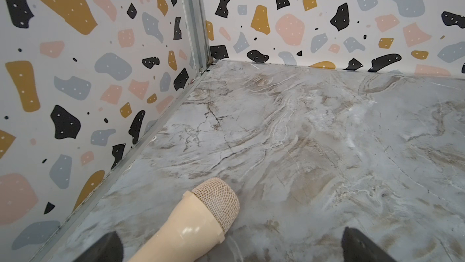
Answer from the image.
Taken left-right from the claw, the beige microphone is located 2.9 cm to the left.
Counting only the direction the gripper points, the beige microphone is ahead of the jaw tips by 5.4 cm.
